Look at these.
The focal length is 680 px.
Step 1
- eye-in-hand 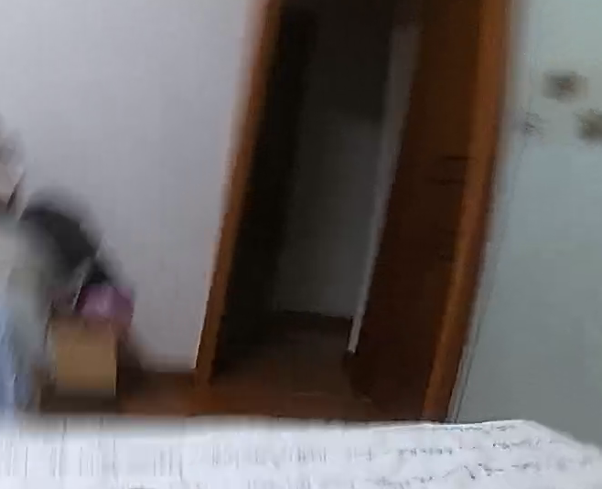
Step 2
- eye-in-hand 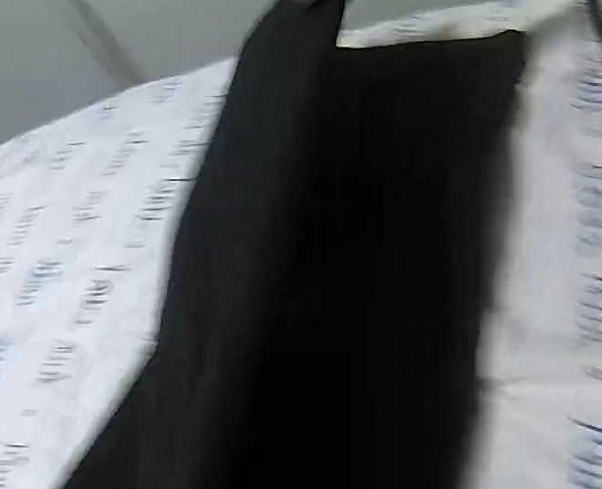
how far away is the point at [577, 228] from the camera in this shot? 24 centimetres
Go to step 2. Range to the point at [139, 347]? 31 centimetres
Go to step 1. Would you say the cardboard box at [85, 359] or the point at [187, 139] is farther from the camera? the point at [187, 139]
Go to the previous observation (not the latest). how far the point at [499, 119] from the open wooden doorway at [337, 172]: 229 centimetres
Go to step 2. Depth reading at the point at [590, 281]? 23 centimetres
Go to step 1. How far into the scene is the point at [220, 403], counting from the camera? 244 centimetres
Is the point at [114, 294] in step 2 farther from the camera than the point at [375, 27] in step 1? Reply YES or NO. NO
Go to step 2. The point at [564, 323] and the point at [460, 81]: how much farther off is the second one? 12 centimetres
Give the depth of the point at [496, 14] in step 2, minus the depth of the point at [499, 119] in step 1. -142 centimetres
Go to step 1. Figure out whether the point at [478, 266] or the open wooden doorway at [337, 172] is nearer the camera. the point at [478, 266]
